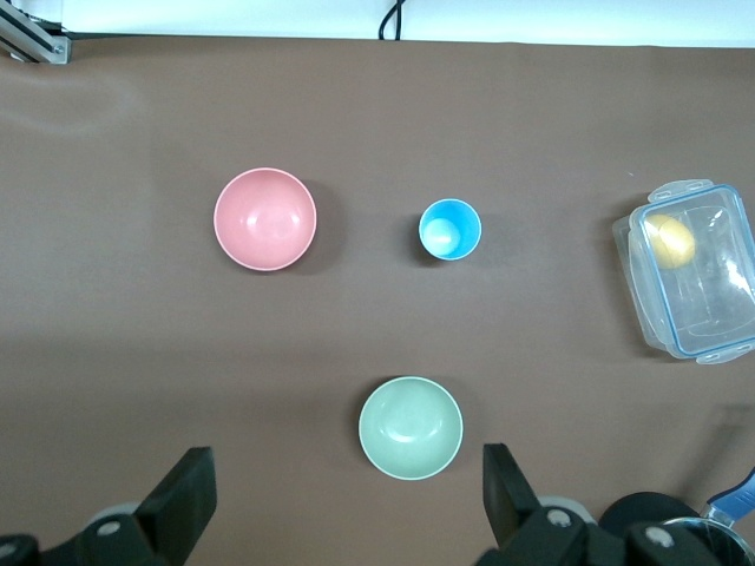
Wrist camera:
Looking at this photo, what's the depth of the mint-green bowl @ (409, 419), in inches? 24.8 in
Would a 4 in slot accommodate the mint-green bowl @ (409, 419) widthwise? no
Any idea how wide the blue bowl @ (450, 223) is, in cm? 8.0 cm
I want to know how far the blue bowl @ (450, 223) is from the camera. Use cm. 62.4 cm
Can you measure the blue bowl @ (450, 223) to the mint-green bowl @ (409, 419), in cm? 27.5 cm
